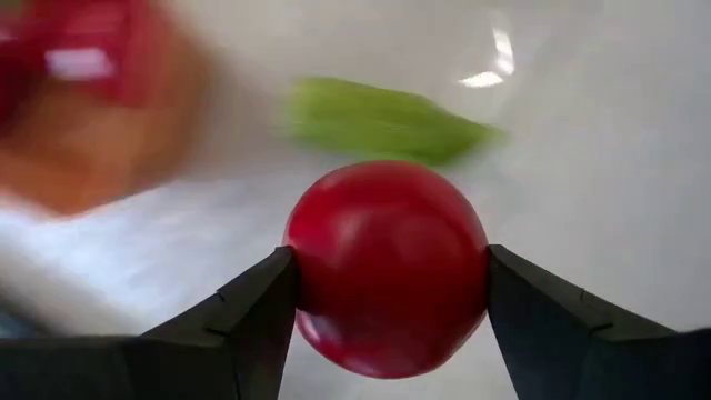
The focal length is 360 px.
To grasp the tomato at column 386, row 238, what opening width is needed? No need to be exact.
Probably around 2 in.
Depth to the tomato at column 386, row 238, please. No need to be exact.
4 in from the camera.
